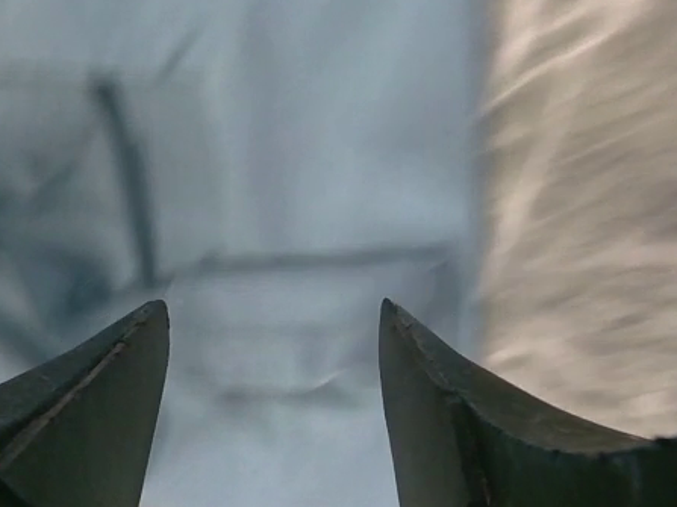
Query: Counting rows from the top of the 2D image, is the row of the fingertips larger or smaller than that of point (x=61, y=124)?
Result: larger
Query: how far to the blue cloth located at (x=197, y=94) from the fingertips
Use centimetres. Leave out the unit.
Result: 12.1
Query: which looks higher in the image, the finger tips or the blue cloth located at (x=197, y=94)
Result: the blue cloth located at (x=197, y=94)
